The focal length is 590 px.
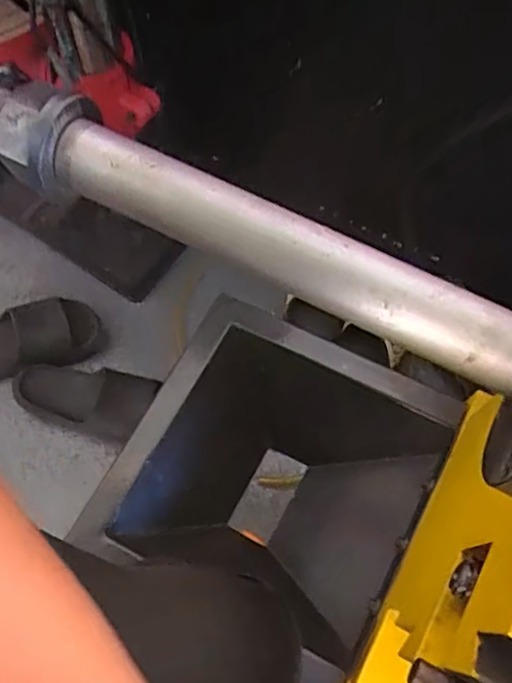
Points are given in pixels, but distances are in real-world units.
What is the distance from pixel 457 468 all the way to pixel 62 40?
0.651 metres

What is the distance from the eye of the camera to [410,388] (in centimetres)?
56.0

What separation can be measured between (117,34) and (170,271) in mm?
361

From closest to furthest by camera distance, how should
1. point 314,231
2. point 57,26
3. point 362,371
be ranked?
point 314,231 → point 362,371 → point 57,26

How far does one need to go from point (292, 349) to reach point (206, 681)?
32.8 cm

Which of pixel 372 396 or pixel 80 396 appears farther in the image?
pixel 80 396

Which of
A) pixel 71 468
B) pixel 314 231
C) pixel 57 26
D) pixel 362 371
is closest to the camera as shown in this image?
pixel 314 231

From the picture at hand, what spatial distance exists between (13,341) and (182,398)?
1.579 ft

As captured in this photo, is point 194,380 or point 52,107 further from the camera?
point 194,380

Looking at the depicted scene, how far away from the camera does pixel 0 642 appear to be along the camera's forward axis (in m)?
0.183

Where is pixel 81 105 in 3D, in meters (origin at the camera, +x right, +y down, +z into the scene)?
(-0.070, -0.093, 0.244)

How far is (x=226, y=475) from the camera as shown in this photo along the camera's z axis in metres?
0.625

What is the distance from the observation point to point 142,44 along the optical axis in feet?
2.512

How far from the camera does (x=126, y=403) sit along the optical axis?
888 mm

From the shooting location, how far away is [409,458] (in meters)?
0.575

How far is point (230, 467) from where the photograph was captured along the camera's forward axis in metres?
0.625

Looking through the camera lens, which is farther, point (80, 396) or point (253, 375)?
point (80, 396)

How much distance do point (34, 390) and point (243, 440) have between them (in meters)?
0.448

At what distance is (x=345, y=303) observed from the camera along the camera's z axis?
22.5 cm

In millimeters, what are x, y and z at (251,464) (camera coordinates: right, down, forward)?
(-4, 133, 622)

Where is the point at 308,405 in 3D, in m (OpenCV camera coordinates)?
(0.054, 0.067, 0.599)

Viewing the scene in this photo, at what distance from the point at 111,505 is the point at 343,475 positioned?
0.785 ft

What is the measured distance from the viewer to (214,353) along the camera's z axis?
0.587m
